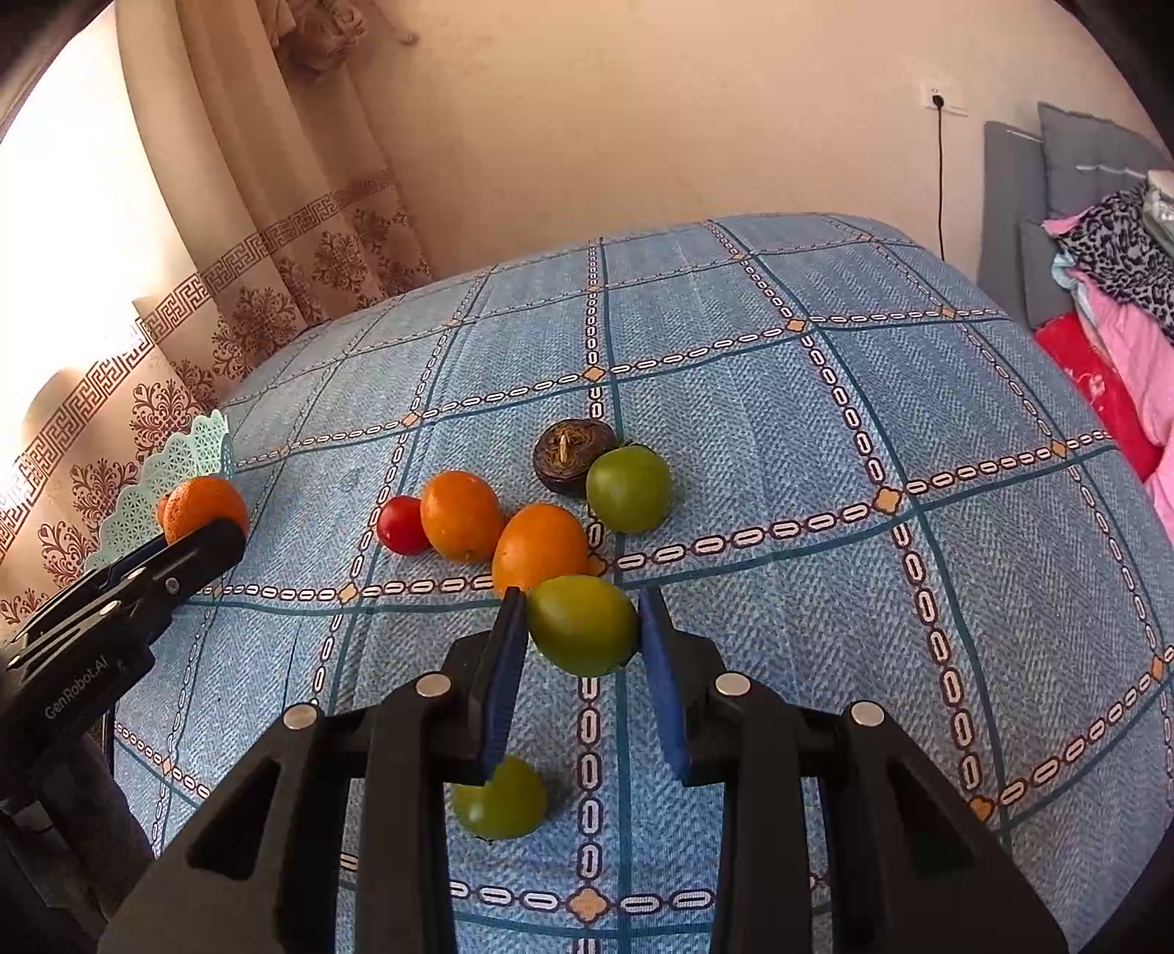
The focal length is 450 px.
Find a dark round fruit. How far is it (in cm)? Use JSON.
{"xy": [569, 445], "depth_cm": 20.0}
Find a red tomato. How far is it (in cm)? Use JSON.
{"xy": [401, 531], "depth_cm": 19.6}
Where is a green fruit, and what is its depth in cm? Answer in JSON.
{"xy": [580, 621], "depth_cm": 11.0}
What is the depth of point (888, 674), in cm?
11.8
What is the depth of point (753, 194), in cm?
92.3
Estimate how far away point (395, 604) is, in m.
0.191
